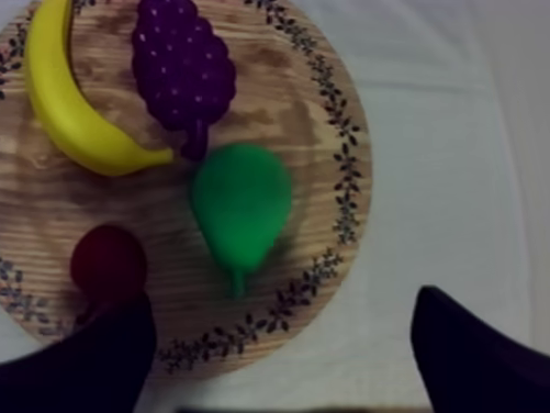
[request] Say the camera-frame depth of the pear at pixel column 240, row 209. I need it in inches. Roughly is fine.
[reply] Somewhere near 10 inches.
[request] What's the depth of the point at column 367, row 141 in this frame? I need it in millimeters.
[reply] 322 millimeters, roughly.
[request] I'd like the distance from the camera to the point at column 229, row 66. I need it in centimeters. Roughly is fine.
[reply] It's about 26 centimeters away.
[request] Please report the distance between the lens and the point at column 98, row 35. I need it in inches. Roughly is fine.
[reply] The depth is 10 inches.
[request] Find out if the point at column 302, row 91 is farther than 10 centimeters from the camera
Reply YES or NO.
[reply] YES
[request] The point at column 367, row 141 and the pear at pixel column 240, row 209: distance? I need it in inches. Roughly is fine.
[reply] They're about 5 inches apart.
